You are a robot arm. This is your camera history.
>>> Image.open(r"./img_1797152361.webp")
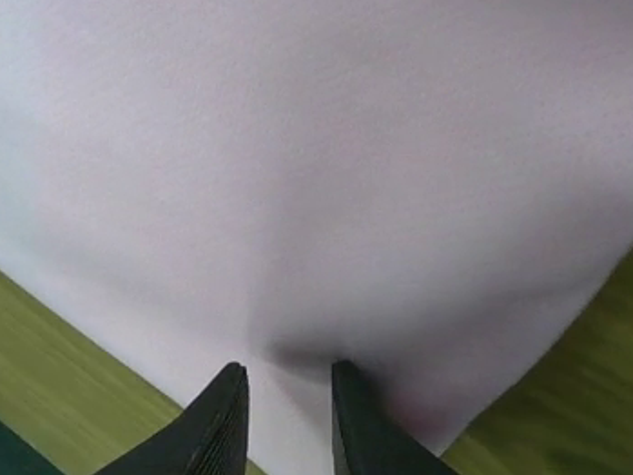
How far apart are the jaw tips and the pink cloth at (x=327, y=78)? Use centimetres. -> Estimated at 6.6 cm.
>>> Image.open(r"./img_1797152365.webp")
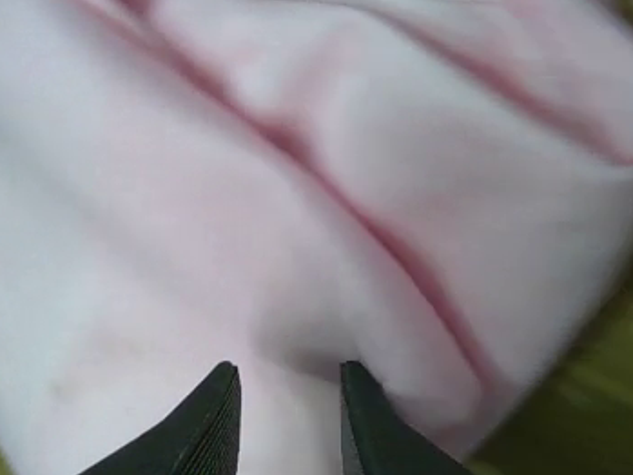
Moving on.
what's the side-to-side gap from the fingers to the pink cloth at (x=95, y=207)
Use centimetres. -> Close to 4.8 cm to the left.
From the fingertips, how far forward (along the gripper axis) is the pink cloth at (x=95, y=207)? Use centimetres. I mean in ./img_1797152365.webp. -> 4.7 cm more.
